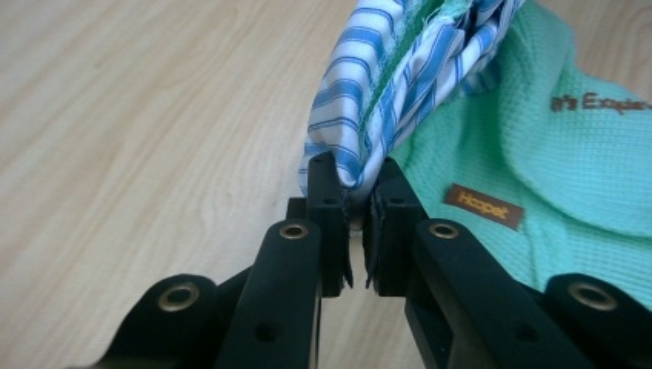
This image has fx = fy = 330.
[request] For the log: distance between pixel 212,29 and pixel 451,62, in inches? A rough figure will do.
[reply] 7 in
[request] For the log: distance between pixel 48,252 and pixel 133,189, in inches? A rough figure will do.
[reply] 2 in
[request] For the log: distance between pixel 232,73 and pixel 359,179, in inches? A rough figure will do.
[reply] 6 in
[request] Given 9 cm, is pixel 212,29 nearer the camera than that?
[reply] No
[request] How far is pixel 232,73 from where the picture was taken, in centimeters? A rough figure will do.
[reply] 20 cm
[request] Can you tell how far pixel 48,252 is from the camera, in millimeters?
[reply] 166 mm
